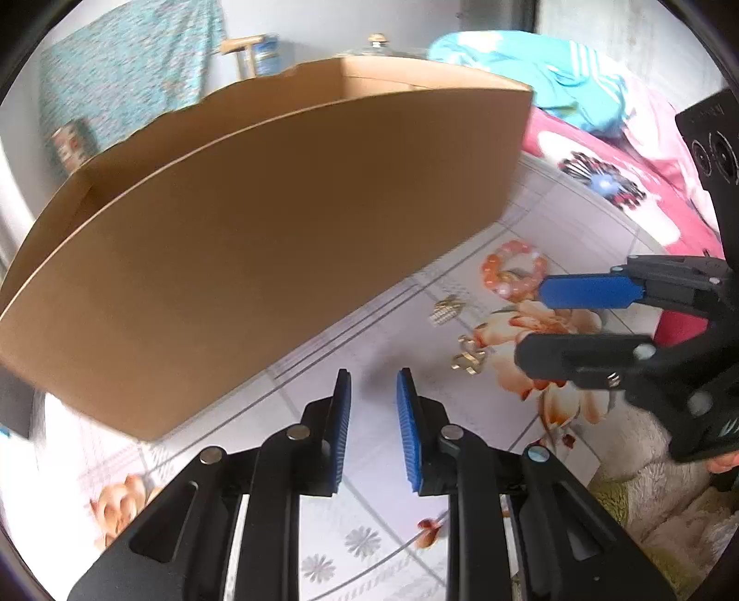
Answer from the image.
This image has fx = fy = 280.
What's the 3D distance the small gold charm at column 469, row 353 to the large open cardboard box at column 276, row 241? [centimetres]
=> 10.8 centimetres.
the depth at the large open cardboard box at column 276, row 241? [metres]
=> 0.089 metres.
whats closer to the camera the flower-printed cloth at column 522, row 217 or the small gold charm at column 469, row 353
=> The small gold charm.
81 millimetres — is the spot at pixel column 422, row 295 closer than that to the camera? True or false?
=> False.
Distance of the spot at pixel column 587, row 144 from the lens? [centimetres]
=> 29.6 centimetres.
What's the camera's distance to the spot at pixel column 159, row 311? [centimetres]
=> 7.3 centimetres.
